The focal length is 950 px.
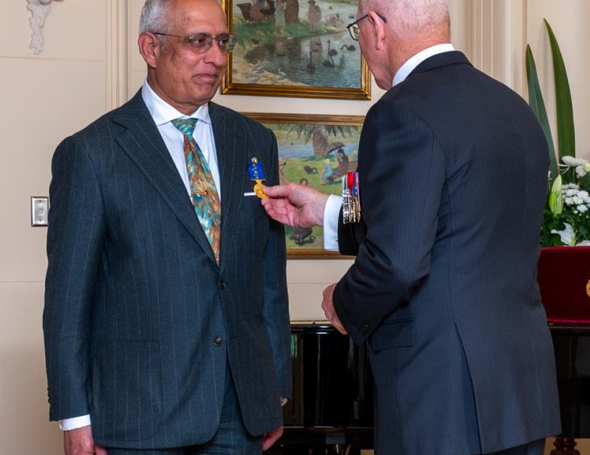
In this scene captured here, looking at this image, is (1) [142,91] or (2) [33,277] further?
(2) [33,277]

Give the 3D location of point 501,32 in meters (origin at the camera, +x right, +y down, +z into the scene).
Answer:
(1.12, -1.05, 5.11)

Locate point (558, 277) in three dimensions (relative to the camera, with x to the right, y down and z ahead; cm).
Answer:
(112, 21, 402)

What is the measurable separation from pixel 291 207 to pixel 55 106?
231 cm

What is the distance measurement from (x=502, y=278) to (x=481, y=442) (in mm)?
372

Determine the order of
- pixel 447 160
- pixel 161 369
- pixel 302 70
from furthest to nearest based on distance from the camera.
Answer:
1. pixel 302 70
2. pixel 161 369
3. pixel 447 160

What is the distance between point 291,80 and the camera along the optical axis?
5039 millimetres

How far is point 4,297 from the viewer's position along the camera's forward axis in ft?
15.0

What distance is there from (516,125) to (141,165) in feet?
3.24

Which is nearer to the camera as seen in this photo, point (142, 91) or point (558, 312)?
point (142, 91)

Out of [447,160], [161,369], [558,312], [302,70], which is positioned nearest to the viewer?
[447,160]

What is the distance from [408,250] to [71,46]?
307 cm

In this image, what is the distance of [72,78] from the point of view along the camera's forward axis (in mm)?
4664

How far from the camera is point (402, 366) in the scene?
86.3 inches

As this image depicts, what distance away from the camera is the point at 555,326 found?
3.80 m

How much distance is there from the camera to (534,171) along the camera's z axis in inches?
89.0

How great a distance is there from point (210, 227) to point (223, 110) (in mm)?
425

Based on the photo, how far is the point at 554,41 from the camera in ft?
16.6

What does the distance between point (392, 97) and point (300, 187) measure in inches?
23.5

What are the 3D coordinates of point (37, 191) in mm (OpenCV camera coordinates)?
(-1250, -175, 4614)

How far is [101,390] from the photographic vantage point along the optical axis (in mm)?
2522

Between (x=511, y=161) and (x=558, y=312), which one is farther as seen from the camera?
(x=558, y=312)

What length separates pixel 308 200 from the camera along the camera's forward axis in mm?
2665
